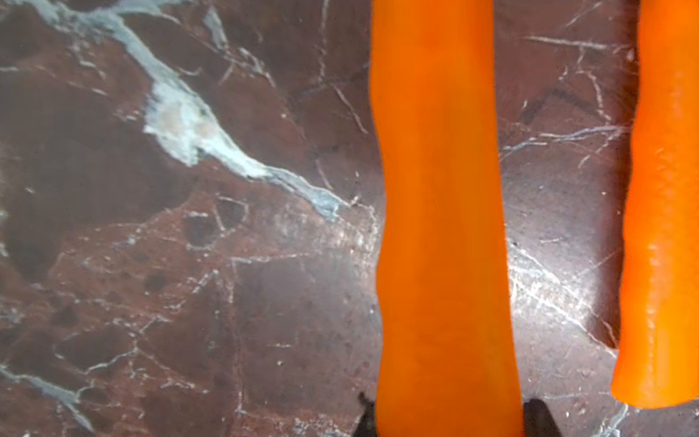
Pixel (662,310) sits 123 millimetres from the camera.
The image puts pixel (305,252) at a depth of 162 millimetres.
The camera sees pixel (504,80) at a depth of 126 millimetres.
